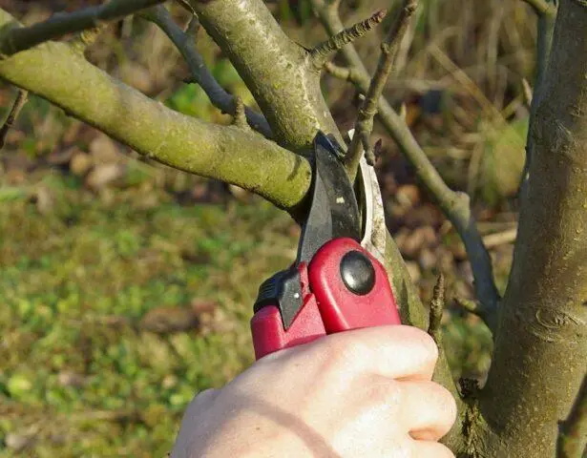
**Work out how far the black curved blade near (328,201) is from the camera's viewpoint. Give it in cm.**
I'd estimate 47.9 centimetres.

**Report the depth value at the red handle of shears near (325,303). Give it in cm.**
It's 46.5 centimetres away.

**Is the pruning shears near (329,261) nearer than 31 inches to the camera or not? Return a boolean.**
True

